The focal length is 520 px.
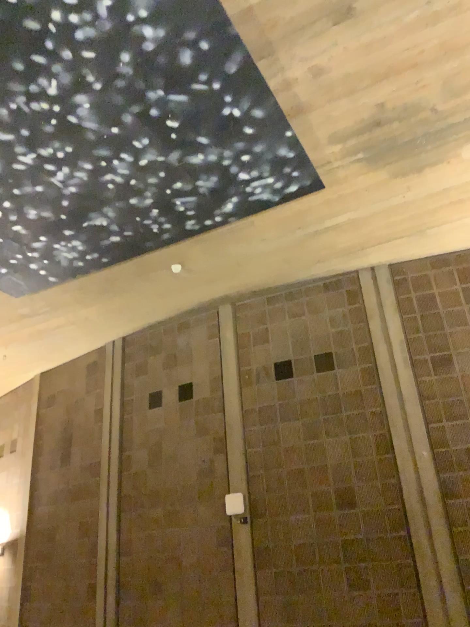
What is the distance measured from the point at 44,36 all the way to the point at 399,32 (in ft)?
7.52

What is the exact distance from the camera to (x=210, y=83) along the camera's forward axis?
366 centimetres

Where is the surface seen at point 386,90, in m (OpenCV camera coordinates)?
(1.14, -1.61, 3.90)

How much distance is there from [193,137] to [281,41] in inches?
38.9

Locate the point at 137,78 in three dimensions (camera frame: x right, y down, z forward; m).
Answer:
(-0.66, -1.56, 3.58)

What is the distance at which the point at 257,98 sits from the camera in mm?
3826

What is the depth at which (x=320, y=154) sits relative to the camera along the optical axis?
4492 mm

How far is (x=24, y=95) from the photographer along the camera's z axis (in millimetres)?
3652

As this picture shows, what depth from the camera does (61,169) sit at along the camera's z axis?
432 cm

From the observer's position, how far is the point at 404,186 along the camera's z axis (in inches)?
194

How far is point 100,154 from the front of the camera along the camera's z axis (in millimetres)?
4207

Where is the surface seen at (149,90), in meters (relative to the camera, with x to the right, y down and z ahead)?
(-0.59, -1.52, 3.68)

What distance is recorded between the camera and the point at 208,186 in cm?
475

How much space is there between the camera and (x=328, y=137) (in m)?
4.30
